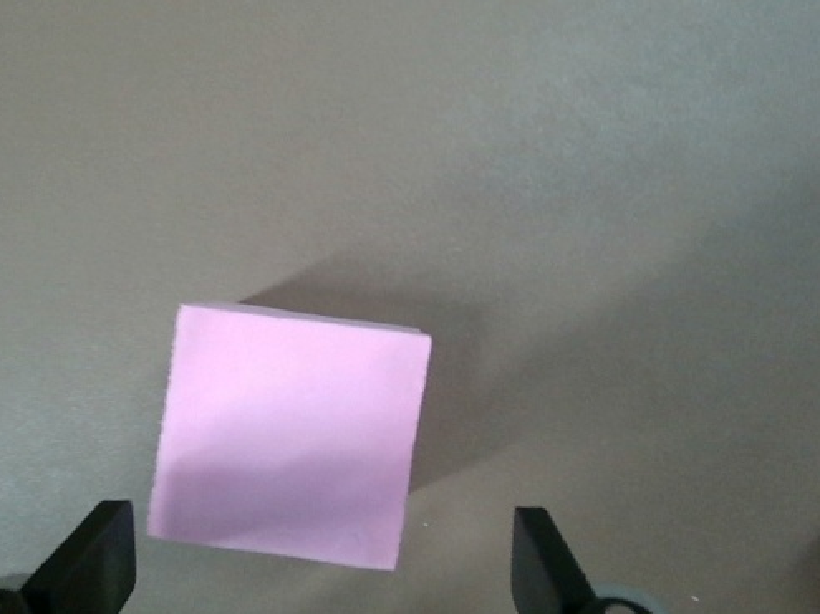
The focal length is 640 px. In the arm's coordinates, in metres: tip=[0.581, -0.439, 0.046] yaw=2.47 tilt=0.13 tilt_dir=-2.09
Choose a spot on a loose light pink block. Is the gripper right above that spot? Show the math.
Loose light pink block: at (289, 436)
Spot straight below the gripper: (324, 539)
Offset right in the picture ≈ -0.008 m
Offset up in the picture ≈ 0.027 m
Picture right, in the arm's axes = (cos(yaw), sin(yaw)) = (cos(2.47), sin(2.47)) = (-0.783, 0.622)
Picture up, in the arm's axes = (-sin(yaw), cos(yaw)) = (-0.622, -0.783)
Move = offset right * picture right + offset up * picture up = -0.008 * (-0.783, 0.622) + 0.027 * (-0.622, -0.783) = (-0.011, -0.026) m
Goal = tip + move = (0.581, -0.439) + (-0.011, -0.026) = (0.570, -0.465) m
Length of the move = sqrt((-0.011)^2 + (-0.026)^2) = 0.028 m
Lined up (within 0.02 m)? 0.028 >= 0.02, so no
